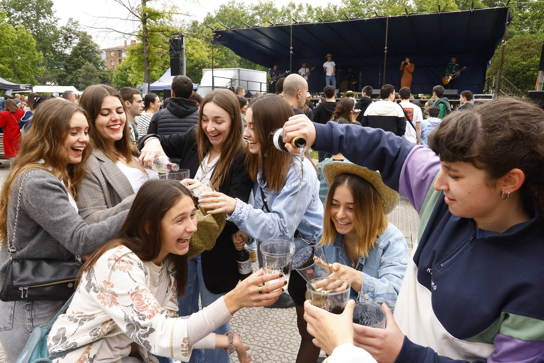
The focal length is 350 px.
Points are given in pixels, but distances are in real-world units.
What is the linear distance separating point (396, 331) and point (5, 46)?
40.8 metres

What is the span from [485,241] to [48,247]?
2045 millimetres

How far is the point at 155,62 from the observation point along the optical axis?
15164 millimetres

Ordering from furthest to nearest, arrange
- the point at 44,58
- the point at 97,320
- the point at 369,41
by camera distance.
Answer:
1. the point at 44,58
2. the point at 369,41
3. the point at 97,320

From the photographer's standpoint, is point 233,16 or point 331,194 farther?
point 233,16

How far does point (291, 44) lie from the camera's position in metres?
17.0

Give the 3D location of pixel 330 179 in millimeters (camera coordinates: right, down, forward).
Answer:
(418, -13, 2484)

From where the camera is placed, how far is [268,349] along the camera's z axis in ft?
10.1

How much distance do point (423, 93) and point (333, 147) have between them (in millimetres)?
24279

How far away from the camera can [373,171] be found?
2.22m

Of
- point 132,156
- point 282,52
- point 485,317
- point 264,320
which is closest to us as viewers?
point 485,317

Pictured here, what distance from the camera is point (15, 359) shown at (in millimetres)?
1879

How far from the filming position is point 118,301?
159 cm

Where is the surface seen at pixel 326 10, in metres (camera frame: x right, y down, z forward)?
(7.30, -22.69, 46.16)

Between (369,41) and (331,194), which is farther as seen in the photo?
(369,41)

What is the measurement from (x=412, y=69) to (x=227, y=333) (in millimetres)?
20411

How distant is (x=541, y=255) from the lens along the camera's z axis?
3.35 feet

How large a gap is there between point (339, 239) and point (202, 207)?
949 millimetres

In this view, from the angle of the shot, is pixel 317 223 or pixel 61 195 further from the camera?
pixel 317 223

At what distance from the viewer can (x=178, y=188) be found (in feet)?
6.18

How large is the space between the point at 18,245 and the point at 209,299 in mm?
1209

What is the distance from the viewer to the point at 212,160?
2.60m

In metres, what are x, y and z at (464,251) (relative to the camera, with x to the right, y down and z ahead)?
(0.66, 0.24, 1.19)
